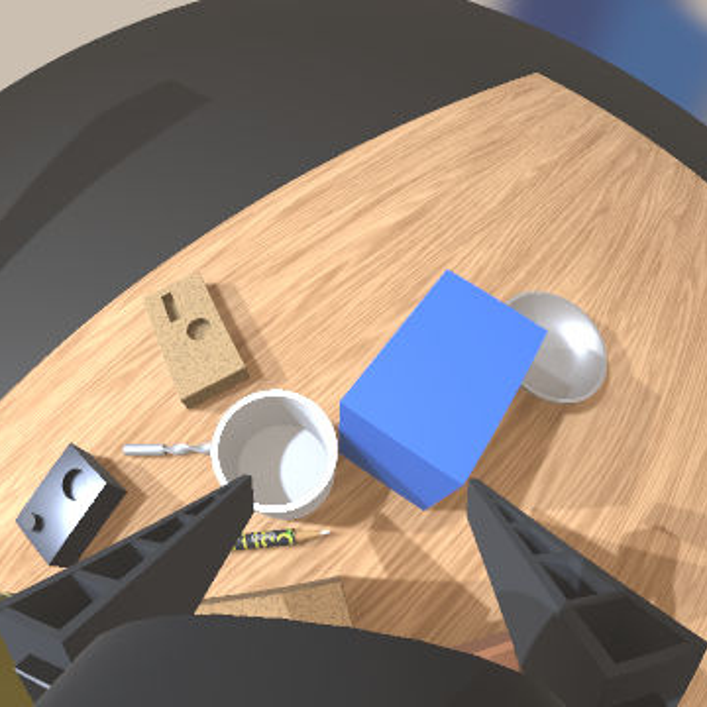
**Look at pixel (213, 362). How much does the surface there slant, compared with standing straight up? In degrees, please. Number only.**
90

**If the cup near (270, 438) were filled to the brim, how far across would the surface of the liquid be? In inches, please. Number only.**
2.4

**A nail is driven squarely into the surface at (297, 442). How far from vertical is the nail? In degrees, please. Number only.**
0

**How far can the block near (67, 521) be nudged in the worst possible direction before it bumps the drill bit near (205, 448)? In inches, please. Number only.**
0.7

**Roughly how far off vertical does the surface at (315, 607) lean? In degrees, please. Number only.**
90

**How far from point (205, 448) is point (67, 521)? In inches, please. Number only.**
4.2

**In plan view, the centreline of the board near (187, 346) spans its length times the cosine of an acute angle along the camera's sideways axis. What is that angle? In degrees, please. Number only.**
59

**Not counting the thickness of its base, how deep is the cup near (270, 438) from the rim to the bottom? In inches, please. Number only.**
1.8

